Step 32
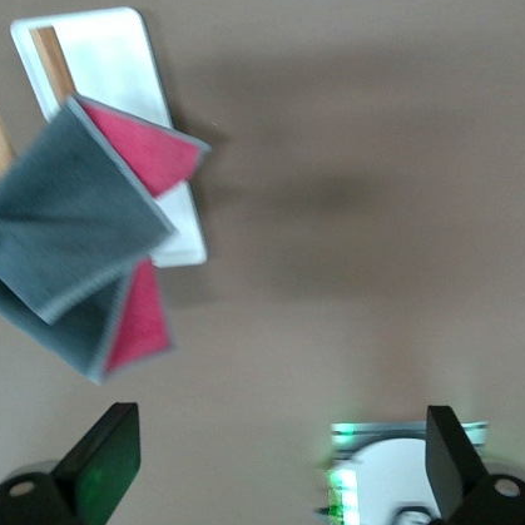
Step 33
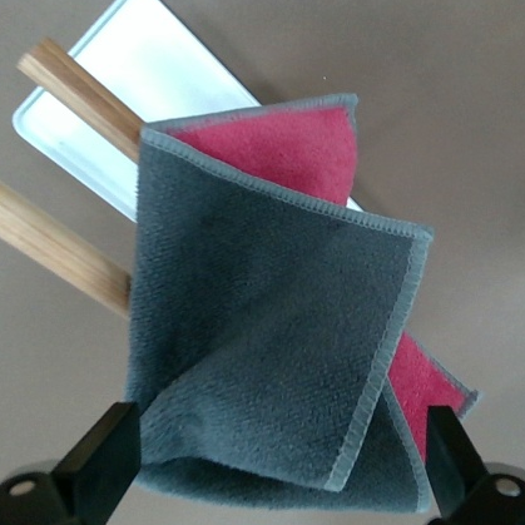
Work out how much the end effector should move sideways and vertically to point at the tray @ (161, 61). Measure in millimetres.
Move the gripper 74 millimetres left and 144 millimetres up.
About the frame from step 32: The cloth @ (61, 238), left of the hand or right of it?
I'd say left.
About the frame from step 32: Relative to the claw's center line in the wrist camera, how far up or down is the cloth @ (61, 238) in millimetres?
44 millimetres up relative to the gripper axis.
